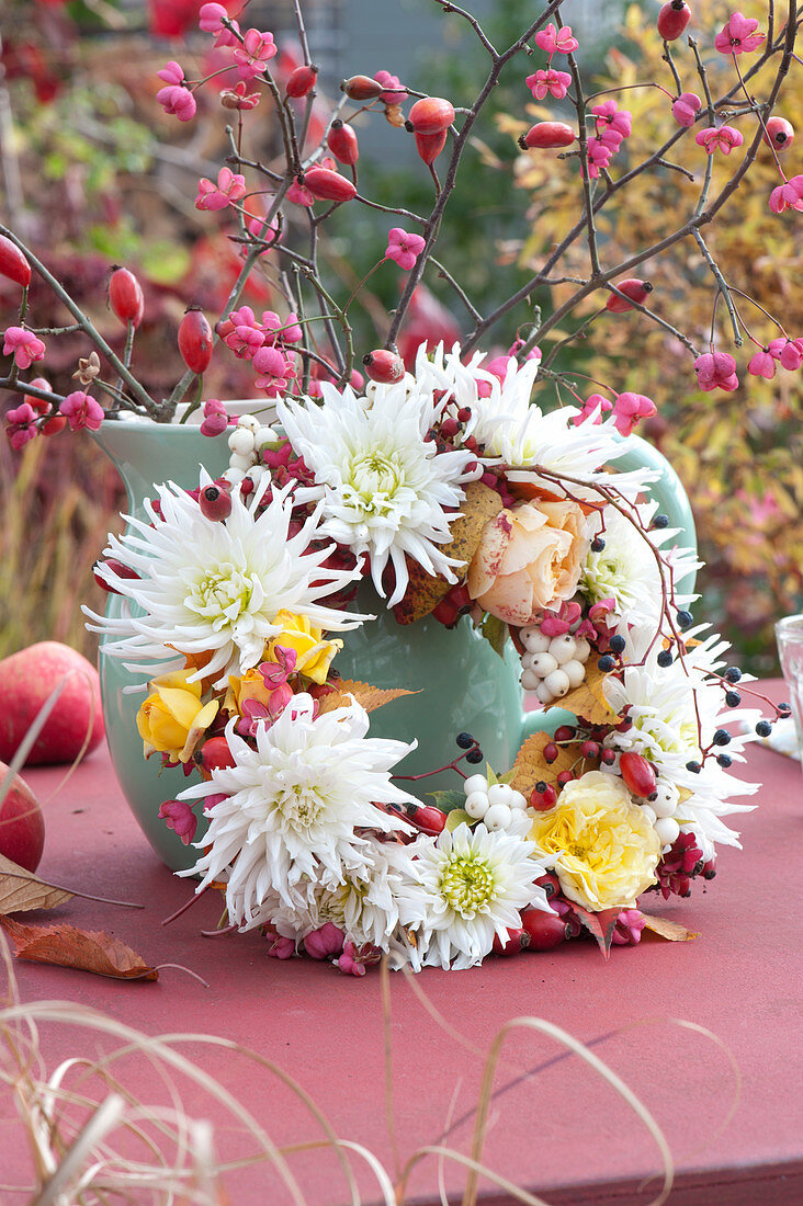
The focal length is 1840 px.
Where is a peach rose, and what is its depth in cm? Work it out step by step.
Pixel: (529, 559)
Opposite edges: (483, 607), (578, 507)
Size in pixels = √((578 - 483)² + (607 - 507)²) = 138 px
Physical size ≈ 6.9 cm
Distance from the camera = focal length · physical size / size in pixels = 1840 · 6.9 / 138 = 92.0 cm
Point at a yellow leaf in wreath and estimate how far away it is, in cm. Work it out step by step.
Pixel: (455, 547)
Opposite edges: (402, 623), (492, 490)
Size in pixels = √((492 - 402)² + (623 - 490)²) = 161 px
Physical size ≈ 8.0 cm
Distance from the camera = focal length · physical size / size in pixels = 1840 · 8.0 / 161 = 91.4 cm
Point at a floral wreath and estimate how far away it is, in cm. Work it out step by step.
Pixel: (444, 558)
Opposite edges: (159, 486), (691, 882)
Size in pixels = √((691 - 159)² + (882 - 486)²) = 663 px
Physical size ≈ 32.6 cm
Distance from the camera = focal length · physical size / size in pixels = 1840 · 32.6 / 663 = 90.5 cm
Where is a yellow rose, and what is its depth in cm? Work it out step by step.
Pixel: (599, 842)
Opposite edges: (572, 780), (626, 907)
Size in pixels = √((626 - 572)² + (907 - 780)²) = 138 px
Physical size ≈ 6.9 cm
Distance from the camera = focal length · physical size / size in pixels = 1840 · 6.9 / 138 = 92.0 cm
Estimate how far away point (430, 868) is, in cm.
88.4
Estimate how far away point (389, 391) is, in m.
0.914
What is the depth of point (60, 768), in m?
1.262
